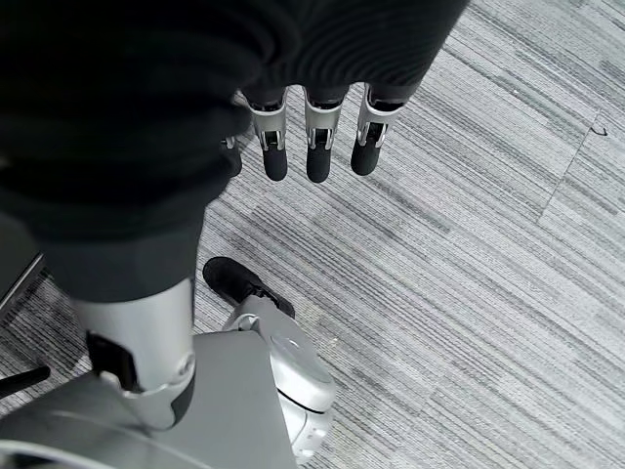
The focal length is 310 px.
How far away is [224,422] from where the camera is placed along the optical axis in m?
0.145

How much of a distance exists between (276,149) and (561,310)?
61.6 centimetres

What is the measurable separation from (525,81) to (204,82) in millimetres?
781

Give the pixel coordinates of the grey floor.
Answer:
[487, 244]

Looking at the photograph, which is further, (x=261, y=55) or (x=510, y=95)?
(x=510, y=95)

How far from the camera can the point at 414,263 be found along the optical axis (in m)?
0.543

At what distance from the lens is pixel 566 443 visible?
508mm

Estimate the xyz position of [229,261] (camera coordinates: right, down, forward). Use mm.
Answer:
(-120, 19, 538)

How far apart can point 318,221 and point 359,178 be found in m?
0.112

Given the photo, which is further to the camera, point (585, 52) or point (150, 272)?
point (585, 52)

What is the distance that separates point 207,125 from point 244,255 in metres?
0.496

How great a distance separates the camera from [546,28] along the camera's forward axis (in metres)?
0.623

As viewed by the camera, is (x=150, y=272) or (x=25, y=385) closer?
(x=150, y=272)

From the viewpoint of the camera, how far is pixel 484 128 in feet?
1.921

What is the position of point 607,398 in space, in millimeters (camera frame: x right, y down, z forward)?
(535, 254, 518)

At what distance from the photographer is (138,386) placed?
82mm

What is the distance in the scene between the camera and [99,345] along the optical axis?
7.4 cm

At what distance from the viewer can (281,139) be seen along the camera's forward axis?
17.1cm
